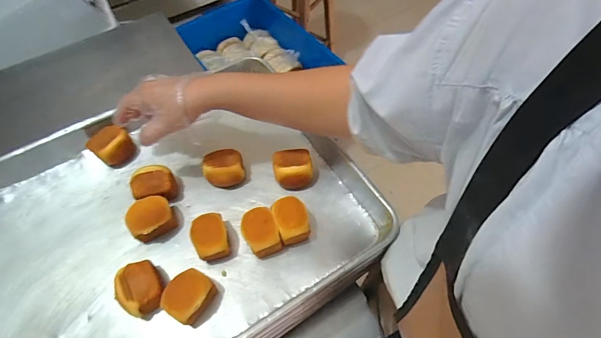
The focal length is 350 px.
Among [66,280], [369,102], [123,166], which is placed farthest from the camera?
[123,166]

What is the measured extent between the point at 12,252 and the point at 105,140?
0.655 feet

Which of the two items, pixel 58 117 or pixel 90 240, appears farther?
pixel 58 117

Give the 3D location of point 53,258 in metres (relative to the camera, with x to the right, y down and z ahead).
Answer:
(-0.348, 0.126, 0.483)

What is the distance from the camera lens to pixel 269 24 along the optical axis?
1.433 metres

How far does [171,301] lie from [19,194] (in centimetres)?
33.1

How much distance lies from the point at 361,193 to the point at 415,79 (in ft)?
0.779

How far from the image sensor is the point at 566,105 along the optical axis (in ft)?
0.592

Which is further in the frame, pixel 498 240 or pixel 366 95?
pixel 366 95

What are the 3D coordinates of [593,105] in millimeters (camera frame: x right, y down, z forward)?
(142, -31, 171)

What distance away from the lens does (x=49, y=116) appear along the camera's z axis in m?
0.789

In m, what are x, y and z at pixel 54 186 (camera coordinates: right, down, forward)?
(-0.386, 0.027, 0.539)

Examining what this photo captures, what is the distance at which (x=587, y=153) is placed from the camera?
17.2cm

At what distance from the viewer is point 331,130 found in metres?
0.439

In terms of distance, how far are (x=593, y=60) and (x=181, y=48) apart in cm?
92.8

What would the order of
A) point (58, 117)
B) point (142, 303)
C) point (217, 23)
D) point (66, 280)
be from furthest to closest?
point (217, 23) > point (58, 117) > point (66, 280) > point (142, 303)

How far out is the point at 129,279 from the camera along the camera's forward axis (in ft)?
1.372

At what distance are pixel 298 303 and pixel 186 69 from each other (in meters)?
0.716

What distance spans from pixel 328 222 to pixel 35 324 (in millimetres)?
396

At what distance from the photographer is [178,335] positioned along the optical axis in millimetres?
427

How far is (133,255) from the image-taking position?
483 mm

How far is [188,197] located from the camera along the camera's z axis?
0.527m
